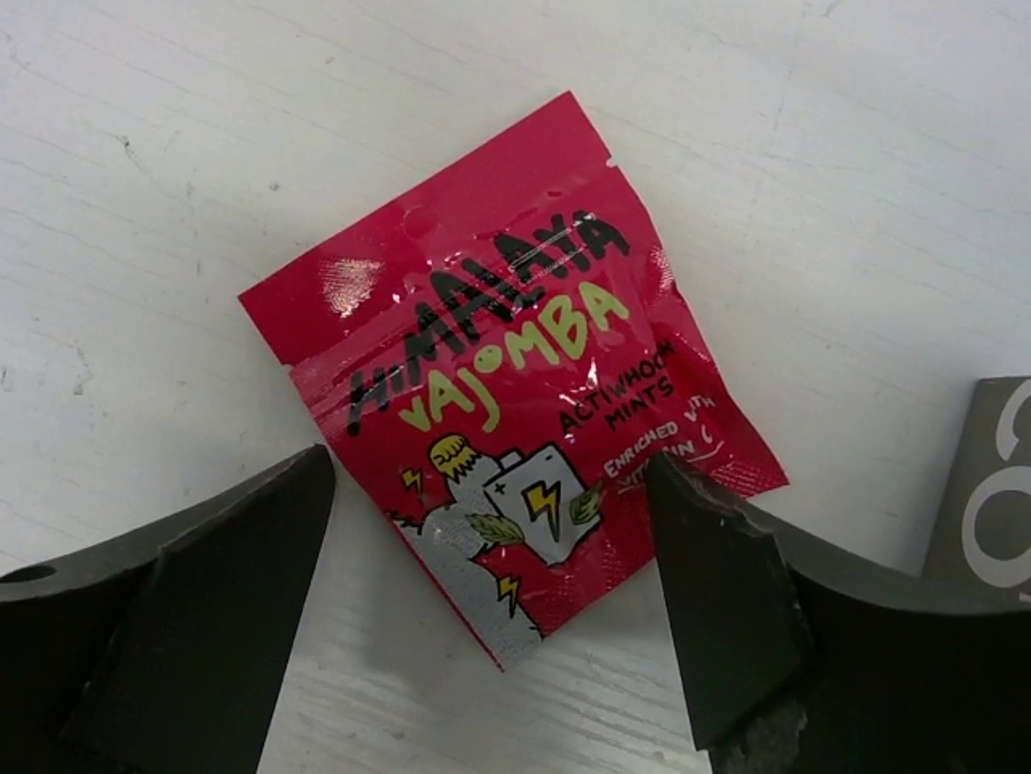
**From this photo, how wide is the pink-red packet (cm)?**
8.2

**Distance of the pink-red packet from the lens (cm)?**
13.8

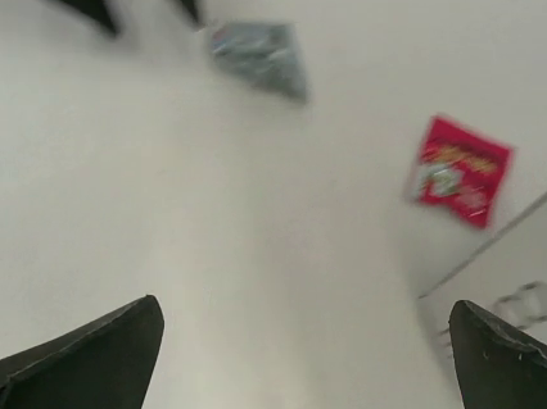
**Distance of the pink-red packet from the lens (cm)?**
48.6

